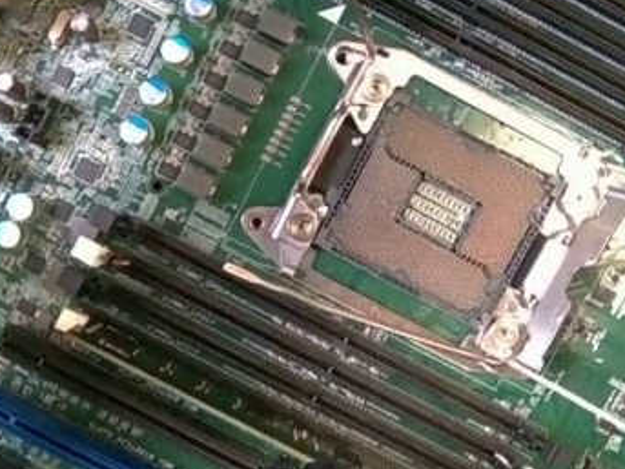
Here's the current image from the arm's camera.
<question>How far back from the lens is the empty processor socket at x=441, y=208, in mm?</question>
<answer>Roughly 223 millimeters from the viewpoint.</answer>
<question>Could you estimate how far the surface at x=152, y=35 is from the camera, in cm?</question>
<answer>Approximately 21.6 centimeters.</answer>
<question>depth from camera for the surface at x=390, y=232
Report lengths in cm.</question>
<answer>About 22.0 centimeters from the camera.</answer>
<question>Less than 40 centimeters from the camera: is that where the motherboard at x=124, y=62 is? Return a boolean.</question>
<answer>true</answer>
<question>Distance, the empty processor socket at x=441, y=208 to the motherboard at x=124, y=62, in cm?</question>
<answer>It's about 10.6 centimeters.</answer>
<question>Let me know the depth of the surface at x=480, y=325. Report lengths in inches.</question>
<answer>I'd estimate 8.7 inches.</answer>
